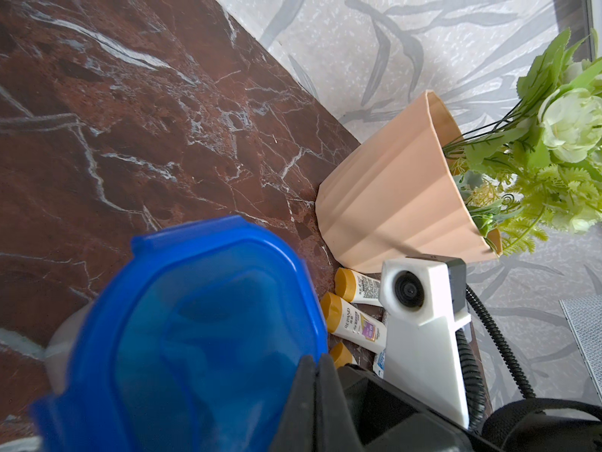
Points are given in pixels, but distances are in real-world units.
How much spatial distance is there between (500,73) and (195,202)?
56.9 centimetres

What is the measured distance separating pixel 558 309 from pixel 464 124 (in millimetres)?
525

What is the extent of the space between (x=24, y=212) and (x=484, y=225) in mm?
347

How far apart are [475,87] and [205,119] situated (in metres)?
0.506

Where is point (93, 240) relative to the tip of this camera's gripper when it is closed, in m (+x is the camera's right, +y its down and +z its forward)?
(-0.153, -0.040, 0.094)

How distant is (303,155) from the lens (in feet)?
1.301

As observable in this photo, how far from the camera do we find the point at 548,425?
15.3 centimetres

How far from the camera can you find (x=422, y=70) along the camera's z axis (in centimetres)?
46.0

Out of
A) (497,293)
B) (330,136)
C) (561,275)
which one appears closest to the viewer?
(330,136)

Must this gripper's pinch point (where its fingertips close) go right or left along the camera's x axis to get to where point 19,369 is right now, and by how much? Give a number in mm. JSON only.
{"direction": "left", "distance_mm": 162}

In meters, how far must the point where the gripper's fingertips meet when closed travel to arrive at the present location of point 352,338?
0.241

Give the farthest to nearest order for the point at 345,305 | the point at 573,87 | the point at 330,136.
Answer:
the point at 330,136, the point at 345,305, the point at 573,87

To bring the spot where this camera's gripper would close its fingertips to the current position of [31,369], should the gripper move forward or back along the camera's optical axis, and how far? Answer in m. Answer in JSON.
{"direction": "forward", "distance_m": 0.057}

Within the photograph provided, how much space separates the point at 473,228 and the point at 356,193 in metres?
0.123

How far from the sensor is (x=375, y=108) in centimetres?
52.9

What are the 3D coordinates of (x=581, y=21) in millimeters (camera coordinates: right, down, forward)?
(446, -304, 377)

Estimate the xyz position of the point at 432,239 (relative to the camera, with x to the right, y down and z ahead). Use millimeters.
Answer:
(135, 13, 252)

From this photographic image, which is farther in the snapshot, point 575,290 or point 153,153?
point 575,290

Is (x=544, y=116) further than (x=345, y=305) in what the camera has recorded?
No

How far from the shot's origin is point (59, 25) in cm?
21.9

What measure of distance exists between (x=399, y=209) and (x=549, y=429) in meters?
0.181

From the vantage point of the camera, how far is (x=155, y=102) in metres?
0.256

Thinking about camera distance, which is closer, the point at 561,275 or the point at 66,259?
the point at 66,259

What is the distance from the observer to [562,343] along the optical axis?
1.967 ft

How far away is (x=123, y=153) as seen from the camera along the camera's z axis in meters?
0.222

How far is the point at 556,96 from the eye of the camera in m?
0.205

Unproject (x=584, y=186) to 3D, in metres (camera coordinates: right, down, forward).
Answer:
(0.248, -0.032, 0.208)
